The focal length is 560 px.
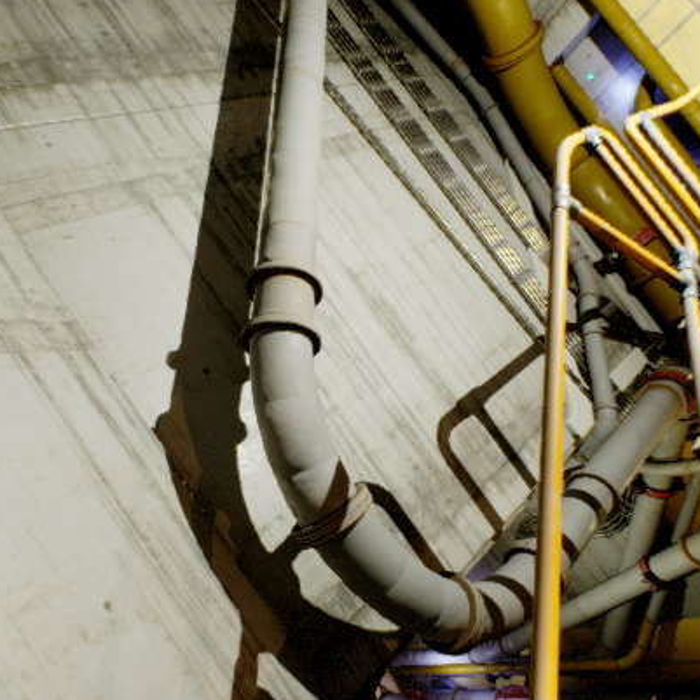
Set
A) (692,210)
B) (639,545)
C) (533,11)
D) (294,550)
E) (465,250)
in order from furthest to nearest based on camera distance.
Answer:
(639,545) > (533,11) > (465,250) > (294,550) > (692,210)

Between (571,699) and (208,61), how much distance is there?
15.1 metres

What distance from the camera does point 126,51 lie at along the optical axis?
262 inches

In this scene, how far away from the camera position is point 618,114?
953 centimetres

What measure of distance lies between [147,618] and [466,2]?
30.4ft

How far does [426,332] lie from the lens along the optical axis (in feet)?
22.8

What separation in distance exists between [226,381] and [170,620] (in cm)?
228

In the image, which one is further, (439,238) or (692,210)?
(439,238)

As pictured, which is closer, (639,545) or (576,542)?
(576,542)

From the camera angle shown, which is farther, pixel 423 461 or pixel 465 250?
pixel 465 250

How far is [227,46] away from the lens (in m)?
7.65

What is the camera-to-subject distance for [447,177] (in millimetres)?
8553

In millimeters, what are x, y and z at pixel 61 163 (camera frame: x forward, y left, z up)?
(5480, 2794, 1776)

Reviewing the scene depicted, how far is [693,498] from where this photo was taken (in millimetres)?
9993

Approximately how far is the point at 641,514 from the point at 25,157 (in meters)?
11.0

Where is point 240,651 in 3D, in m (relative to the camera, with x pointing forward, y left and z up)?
(3.79, 0.79, -2.18)

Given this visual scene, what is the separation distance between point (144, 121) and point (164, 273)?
197cm

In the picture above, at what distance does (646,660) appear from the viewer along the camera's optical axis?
12369 millimetres

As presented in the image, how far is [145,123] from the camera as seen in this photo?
628cm

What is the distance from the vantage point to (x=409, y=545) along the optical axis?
17.6 ft

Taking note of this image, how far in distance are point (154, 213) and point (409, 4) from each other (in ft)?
21.7

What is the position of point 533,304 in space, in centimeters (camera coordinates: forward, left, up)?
(820, -261, 60)

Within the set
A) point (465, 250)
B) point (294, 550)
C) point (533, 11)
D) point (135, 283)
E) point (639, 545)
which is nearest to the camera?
point (294, 550)
